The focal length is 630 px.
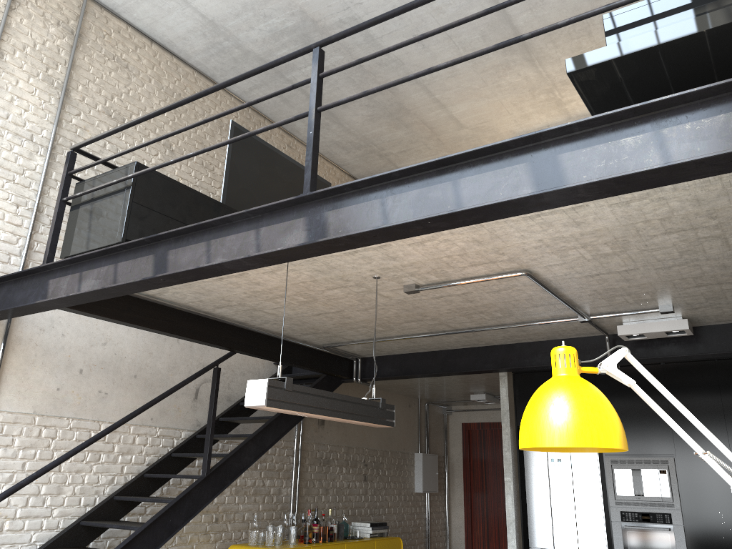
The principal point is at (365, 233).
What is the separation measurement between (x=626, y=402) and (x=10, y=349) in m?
5.19

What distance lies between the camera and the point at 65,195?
4.02 metres

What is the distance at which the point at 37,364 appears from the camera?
183 inches

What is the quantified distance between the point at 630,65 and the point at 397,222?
1014mm

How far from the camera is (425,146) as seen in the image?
8015 mm

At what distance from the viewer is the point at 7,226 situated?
4.66 m

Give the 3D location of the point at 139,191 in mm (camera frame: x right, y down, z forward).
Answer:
(-1341, -245, 3738)

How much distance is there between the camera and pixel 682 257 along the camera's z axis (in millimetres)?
3323

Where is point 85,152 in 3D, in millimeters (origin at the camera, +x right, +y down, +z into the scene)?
(-1863, -536, 4199)

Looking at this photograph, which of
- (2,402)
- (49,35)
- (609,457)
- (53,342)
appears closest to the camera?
(2,402)

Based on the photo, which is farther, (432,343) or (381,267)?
(432,343)

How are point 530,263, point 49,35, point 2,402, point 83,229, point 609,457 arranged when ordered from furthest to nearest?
point 609,457 > point 49,35 > point 2,402 > point 83,229 > point 530,263

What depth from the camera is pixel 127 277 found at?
11.1 feet

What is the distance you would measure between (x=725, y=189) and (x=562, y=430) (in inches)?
73.7

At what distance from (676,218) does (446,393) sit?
20.3ft

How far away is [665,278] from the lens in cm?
366

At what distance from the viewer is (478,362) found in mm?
5566

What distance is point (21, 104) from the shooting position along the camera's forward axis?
16.1 feet

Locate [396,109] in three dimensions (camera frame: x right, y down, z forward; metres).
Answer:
(0.35, -1.41, 7.23)

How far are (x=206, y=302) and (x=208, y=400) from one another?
1901 millimetres

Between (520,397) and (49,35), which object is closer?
(49,35)

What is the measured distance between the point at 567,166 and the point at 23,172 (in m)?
4.25

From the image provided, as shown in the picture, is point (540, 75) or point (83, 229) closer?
point (83, 229)
